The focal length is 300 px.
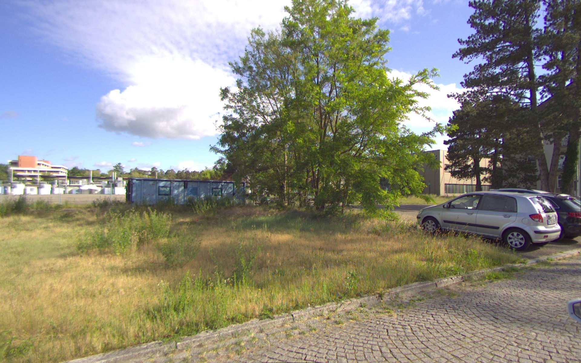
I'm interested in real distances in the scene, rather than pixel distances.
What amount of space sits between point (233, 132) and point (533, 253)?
1242cm

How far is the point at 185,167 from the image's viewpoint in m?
18.5

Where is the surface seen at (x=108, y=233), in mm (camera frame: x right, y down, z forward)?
(-3901, 1007, 6317)

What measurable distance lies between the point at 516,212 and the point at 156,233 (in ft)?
31.5

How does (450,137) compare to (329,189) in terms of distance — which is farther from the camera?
(450,137)

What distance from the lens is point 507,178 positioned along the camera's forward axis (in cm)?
5164

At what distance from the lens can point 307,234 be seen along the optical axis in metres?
8.99

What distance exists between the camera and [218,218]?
11.9 metres

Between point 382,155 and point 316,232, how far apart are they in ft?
14.3

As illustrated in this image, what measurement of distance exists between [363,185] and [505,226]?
13.3ft

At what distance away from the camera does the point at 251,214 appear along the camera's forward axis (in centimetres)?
1239

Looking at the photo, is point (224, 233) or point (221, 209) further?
point (221, 209)

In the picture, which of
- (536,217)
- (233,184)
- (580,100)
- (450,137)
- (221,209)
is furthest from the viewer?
(450,137)

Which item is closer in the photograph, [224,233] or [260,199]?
[224,233]

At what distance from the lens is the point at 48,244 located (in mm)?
7603

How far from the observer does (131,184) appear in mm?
15767

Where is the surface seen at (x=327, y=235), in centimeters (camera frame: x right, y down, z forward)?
(104, 150, 896)

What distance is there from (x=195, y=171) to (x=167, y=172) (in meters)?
2.18

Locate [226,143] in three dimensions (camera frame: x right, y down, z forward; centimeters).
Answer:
(-359, -212, 1618)

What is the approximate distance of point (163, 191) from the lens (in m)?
16.6

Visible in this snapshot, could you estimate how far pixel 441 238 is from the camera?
8011mm

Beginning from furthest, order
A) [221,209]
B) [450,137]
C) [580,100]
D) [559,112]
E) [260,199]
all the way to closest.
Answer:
[450,137] > [559,112] > [580,100] > [260,199] > [221,209]

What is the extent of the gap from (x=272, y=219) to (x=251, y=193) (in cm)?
556
